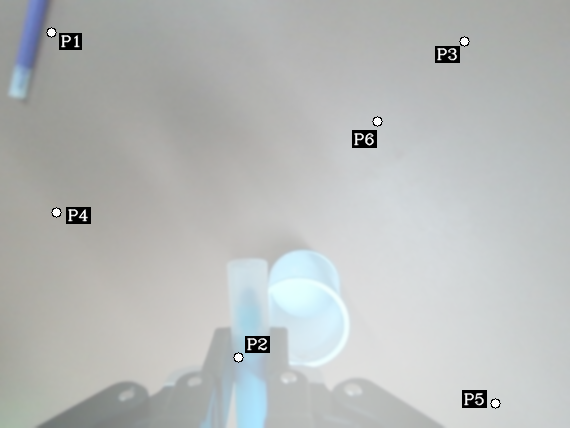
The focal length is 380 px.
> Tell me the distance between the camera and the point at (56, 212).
0.459 m
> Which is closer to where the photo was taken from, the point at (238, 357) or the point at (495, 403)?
the point at (238, 357)
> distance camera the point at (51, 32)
0.422 m
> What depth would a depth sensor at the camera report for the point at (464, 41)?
0.385 m
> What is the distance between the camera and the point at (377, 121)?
0.406 m
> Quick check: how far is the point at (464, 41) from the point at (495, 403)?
0.403 m
